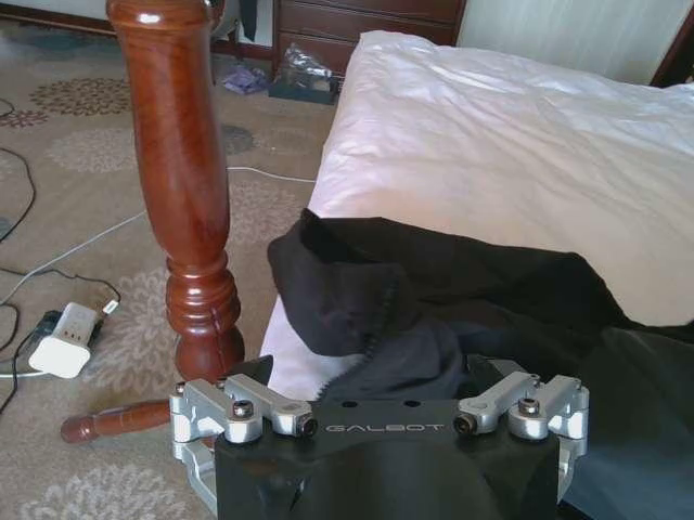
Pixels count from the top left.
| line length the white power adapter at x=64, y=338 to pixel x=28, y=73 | 226.2 centimeters |
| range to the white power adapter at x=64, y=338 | 95.9 centimeters |
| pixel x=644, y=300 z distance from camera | 48.4 centimeters |
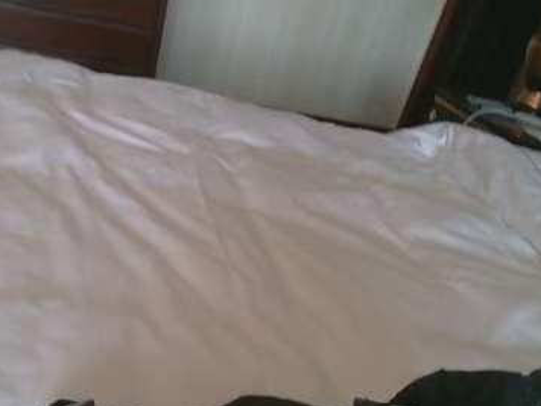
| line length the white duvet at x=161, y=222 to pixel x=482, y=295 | 47.8 centimeters |
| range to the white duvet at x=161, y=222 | 83.6 centimeters |
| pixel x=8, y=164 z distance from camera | 86.9 centimeters |
